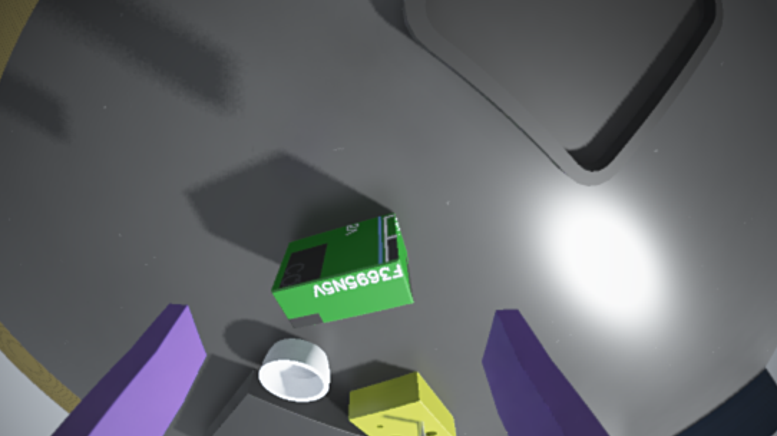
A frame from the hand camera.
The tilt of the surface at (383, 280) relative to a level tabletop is 0°.
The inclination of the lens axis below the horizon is 62°.
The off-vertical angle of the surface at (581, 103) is 90°.
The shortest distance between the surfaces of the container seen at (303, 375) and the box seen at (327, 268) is 51 mm.
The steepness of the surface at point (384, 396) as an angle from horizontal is 90°.
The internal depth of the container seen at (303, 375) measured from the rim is 17 mm.
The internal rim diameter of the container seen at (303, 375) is 41 mm.
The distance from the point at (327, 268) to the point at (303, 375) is 125 mm.
